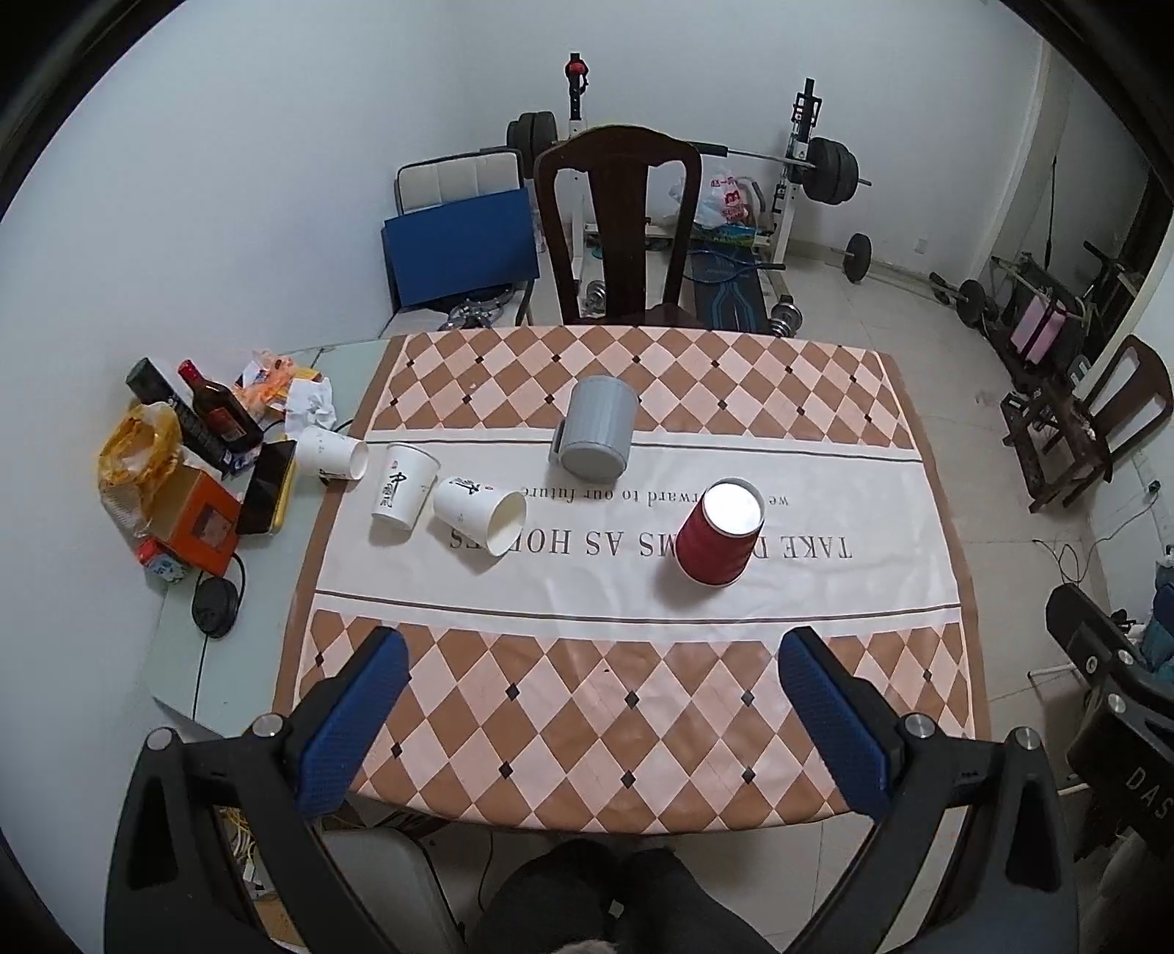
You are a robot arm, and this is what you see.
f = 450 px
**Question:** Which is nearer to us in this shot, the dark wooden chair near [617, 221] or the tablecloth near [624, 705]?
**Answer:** tablecloth

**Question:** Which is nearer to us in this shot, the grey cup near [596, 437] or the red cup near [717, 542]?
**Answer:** red cup

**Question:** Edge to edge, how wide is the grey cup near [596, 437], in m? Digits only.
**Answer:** 0.079

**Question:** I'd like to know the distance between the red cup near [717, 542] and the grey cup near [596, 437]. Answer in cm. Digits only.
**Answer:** 16.7

